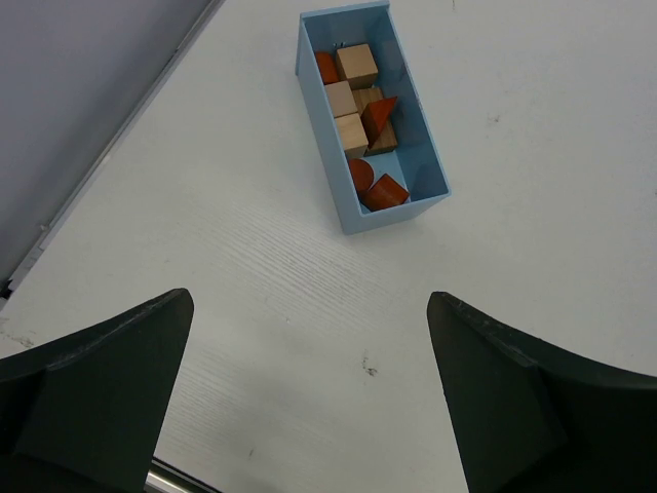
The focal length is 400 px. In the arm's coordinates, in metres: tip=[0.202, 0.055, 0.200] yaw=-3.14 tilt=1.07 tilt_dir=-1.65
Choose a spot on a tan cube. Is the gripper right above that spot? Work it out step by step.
Tan cube: at (354, 61)
Where the gripper would land: (284, 313)
Error right in the image ≈ 0.055 m
Error up in the image ≈ 0.223 m
Image right, in the arm's axes = (cos(yaw), sin(yaw)) = (cos(-3.14), sin(-3.14)) = (-1.000, -0.002)
Image up, in the arm's axes = (-sin(yaw), cos(yaw)) = (0.002, -1.000)
Move = error right × image right + error up × image up = 0.055 × (-1.000, -0.002) + 0.223 × (0.002, -1.000) = (-0.055, -0.223) m
Target = tip + move = (0.202, 0.055) + (-0.055, -0.223) = (0.147, -0.168) m
Length of the move = √((-0.055)² + (-0.223)²) = 0.230 m
Lined up (within 0.02 m)? 0.230 ≥ 0.02, so no
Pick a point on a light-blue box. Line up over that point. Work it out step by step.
Light-blue box: at (330, 30)
Where the gripper would land: (284, 313)
Error right in the image ≈ 0.029 m
Error up in the image ≈ 0.235 m
Image right, in the arm's axes = (cos(yaw), sin(yaw)) = (cos(-3.14), sin(-3.14)) = (-1.000, -0.002)
Image up, in the arm's axes = (-sin(yaw), cos(yaw)) = (0.002, -1.000)
Move = error right × image right + error up × image up = 0.029 × (-1.000, -0.002) + 0.235 × (0.002, -1.000) = (-0.029, -0.235) m
Target = tip + move = (0.202, 0.055) + (-0.029, -0.235) = (0.173, -0.180) m
Length of the move = √((-0.029)² + (-0.235)²) = 0.237 m
Lined up before the move (within 0.02 m)? 0.237 ≥ 0.02, so no
